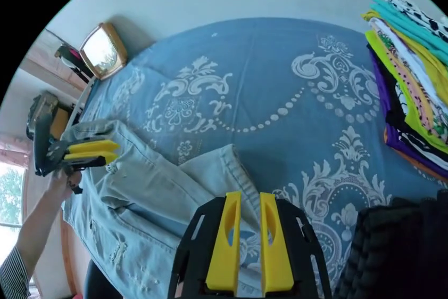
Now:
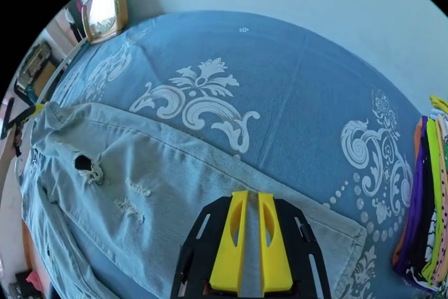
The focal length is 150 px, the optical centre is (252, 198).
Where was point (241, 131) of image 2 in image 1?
[223, 85]
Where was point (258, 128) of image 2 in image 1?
[233, 80]
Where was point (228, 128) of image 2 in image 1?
[215, 86]
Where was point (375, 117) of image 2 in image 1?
[321, 49]
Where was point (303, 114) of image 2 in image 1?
[260, 64]
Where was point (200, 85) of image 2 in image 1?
[195, 72]
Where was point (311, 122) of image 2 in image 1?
[266, 66]
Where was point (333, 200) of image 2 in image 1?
[294, 100]
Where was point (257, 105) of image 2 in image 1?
[230, 69]
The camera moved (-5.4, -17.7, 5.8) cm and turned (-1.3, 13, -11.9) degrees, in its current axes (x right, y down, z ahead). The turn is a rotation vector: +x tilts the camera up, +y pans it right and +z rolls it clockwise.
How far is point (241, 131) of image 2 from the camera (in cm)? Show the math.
In image 1: (223, 85)
Lens distortion: too large to triangulate
Depth by eye ≈ 19.3 cm
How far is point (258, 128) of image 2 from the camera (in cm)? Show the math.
In image 1: (233, 80)
Lens distortion: too large to triangulate
Depth by eye ≈ 19.5 cm
